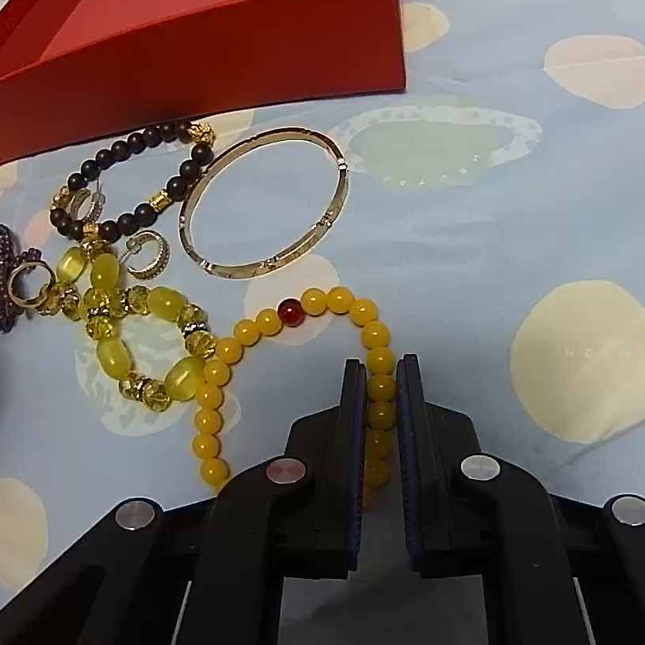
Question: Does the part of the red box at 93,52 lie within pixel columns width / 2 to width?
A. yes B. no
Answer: B

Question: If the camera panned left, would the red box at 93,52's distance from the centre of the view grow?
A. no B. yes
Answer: A

